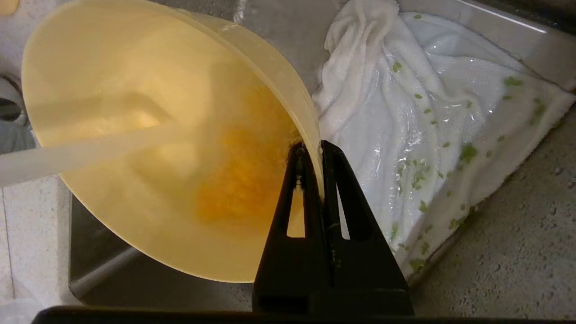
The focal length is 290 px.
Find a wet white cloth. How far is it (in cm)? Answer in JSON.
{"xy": [438, 111], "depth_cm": 31.4}
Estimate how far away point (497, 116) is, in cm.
29.4
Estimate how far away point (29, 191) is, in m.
0.308
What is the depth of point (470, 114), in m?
0.304
